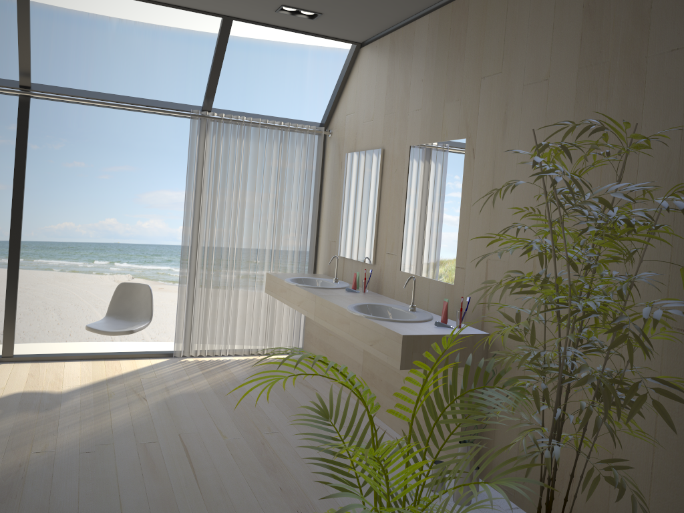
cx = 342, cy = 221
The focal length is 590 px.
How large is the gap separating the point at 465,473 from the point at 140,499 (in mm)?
1511

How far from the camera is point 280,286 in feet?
15.7

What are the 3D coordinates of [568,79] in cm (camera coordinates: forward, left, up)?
(275, -105, 66)

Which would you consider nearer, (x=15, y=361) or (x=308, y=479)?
(x=308, y=479)

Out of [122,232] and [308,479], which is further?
[122,232]

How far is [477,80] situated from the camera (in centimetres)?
340

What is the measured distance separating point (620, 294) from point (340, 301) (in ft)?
7.62

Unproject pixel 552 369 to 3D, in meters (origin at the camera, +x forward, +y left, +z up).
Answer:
(1.99, -0.71, -0.50)

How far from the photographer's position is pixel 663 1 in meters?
2.31

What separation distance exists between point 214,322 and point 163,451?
192cm

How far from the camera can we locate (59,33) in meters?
13.7

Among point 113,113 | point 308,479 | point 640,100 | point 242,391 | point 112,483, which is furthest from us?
point 113,113

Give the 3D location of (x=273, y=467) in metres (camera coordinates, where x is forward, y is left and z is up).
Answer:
(3.09, 0.36, -1.29)

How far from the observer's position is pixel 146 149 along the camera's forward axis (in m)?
14.6

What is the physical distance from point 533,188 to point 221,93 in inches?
515

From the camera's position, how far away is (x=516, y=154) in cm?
305

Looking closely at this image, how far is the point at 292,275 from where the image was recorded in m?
5.07

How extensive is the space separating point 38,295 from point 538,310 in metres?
14.3

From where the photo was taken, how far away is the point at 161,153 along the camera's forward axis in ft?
48.2

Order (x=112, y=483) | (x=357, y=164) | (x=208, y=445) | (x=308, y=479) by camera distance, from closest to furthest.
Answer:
(x=112, y=483)
(x=308, y=479)
(x=208, y=445)
(x=357, y=164)

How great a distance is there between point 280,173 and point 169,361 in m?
1.86

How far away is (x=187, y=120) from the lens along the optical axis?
48.6 ft

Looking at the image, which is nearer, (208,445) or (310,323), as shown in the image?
(208,445)
